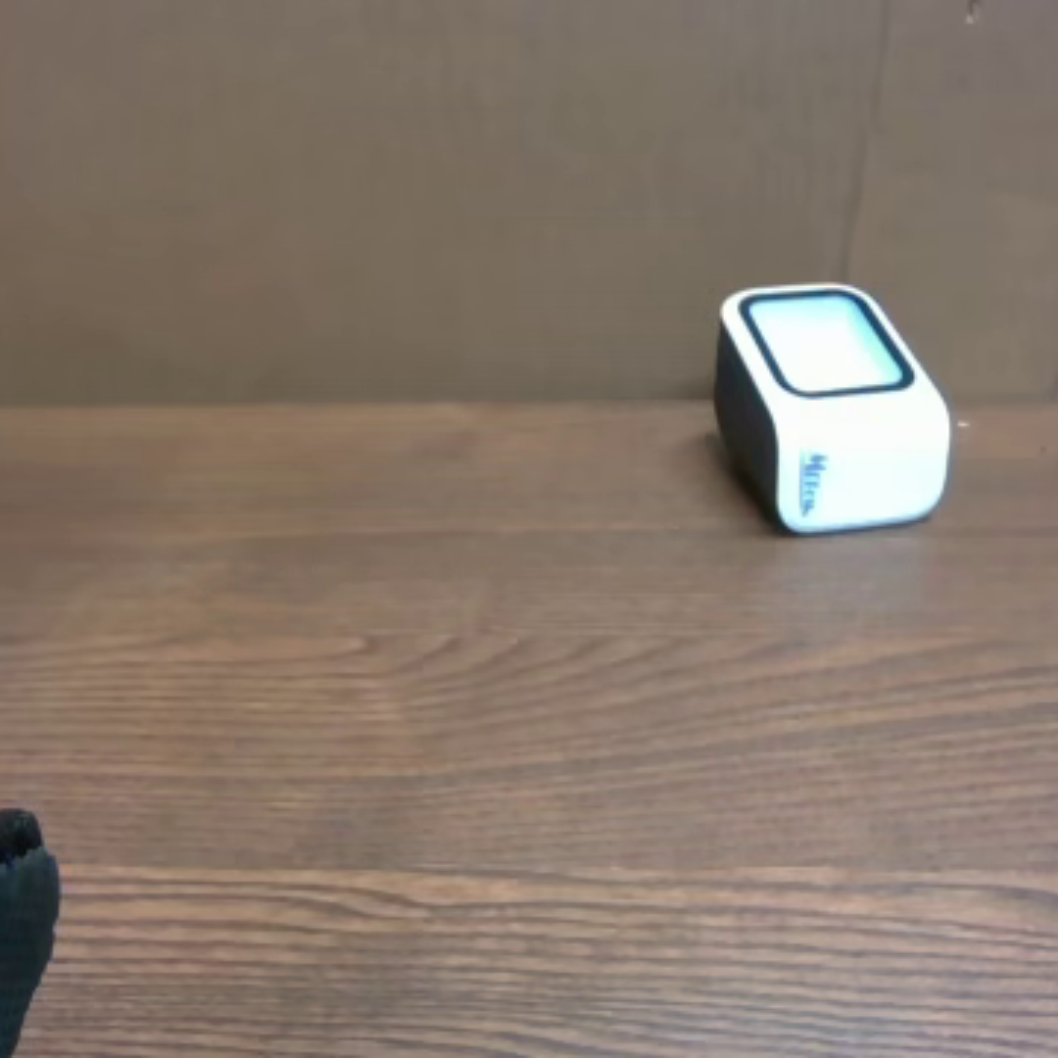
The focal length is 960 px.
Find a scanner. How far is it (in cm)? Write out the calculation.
Location: (830, 409)
Edge pixels: (715, 409), (947, 409)
Apparent span = 947 - 715 = 232 px
Actual span ~ 11.6 cm
Depth = focal length * actual span / apparent span = 960 * 11.6 / 232 = 48.0 cm
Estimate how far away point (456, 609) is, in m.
0.423
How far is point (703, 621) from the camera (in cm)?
41.0
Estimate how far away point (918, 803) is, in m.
0.318
